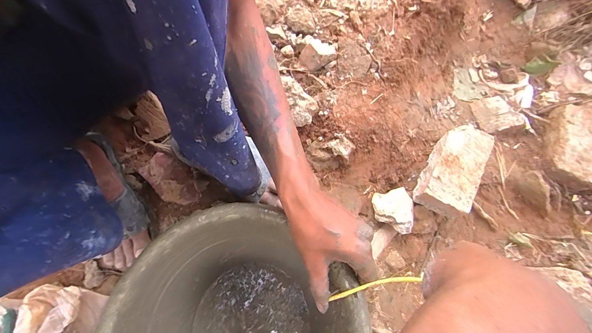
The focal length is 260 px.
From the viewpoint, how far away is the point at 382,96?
527 millimetres

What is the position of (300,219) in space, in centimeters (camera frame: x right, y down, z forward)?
(0.5, 5.9, 29.3)

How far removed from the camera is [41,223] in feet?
0.916

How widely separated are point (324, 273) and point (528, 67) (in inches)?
26.67

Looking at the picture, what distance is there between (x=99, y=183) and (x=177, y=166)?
0.143 metres

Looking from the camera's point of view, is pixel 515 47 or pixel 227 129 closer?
pixel 227 129

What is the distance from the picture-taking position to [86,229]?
320 millimetres

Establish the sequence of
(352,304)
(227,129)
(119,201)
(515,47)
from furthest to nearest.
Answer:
(515,47), (119,201), (352,304), (227,129)

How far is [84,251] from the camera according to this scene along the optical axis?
1.021 ft

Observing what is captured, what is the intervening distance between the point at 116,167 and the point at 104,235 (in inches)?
7.10

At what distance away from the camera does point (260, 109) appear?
310 millimetres

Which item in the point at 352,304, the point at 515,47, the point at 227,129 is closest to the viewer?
the point at 227,129

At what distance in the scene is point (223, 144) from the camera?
28.4 cm

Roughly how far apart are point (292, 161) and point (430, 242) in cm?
35.7

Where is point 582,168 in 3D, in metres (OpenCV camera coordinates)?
(0.511, 0.003, 0.469)

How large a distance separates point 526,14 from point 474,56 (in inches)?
5.76

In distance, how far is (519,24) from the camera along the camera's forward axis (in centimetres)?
62.7

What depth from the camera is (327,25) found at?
534 mm

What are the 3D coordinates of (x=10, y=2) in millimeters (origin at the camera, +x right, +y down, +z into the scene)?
(-228, -130, 209)

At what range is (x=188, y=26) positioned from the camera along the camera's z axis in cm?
17.5

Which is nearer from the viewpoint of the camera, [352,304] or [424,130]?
[352,304]

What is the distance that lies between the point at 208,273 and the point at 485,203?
530 mm

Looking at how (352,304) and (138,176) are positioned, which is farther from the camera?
(138,176)
